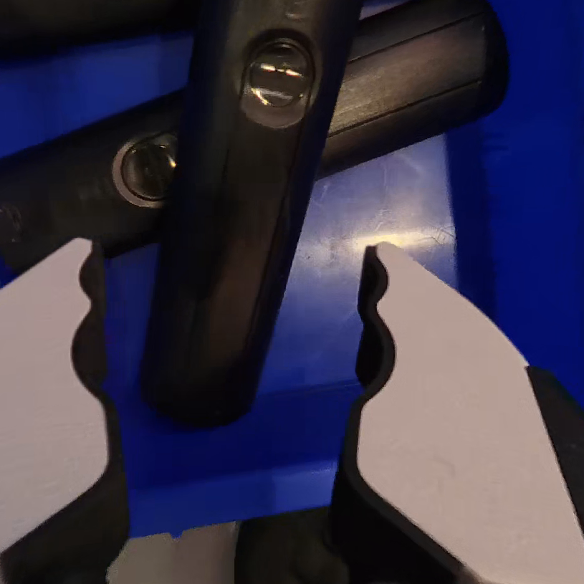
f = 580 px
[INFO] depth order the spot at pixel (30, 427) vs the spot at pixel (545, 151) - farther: spot at pixel (545, 151)
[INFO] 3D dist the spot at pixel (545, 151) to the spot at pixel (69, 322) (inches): 6.1
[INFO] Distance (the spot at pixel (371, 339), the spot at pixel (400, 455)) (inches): 1.1
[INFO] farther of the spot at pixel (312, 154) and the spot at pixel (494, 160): spot at pixel (494, 160)
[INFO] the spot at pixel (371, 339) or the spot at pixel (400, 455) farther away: spot at pixel (371, 339)
